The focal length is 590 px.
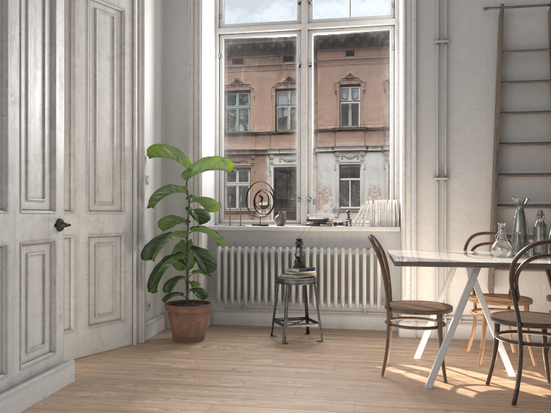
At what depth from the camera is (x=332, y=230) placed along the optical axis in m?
5.37

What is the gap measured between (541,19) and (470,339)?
270 cm

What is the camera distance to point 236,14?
230 inches

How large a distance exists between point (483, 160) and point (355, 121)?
1.26 metres

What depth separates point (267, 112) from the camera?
578 centimetres

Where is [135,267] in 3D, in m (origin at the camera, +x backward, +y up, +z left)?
(-4.69, -0.50, 1.12)

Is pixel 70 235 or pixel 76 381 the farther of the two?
pixel 70 235

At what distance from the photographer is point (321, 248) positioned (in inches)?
208

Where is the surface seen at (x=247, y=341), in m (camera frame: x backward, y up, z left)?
(-4.84, -1.12, 0.23)

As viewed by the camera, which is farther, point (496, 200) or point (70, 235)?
point (496, 200)

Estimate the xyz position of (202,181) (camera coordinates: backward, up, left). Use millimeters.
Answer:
(-5372, 230, 668)

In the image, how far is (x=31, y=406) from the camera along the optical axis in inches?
124

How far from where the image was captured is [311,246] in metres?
5.47

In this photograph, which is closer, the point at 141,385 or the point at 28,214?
the point at 28,214

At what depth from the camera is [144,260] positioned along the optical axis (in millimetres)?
4604

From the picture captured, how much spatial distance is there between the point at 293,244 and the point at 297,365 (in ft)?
5.29

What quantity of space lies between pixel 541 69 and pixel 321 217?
2.22 meters

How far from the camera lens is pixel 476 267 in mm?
3368

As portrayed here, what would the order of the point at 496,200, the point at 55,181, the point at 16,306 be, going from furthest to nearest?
the point at 496,200
the point at 55,181
the point at 16,306

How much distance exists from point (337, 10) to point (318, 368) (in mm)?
3454

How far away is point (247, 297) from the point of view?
17.6 feet

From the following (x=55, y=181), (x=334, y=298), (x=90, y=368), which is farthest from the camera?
(x=334, y=298)

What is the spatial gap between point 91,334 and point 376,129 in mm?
3159
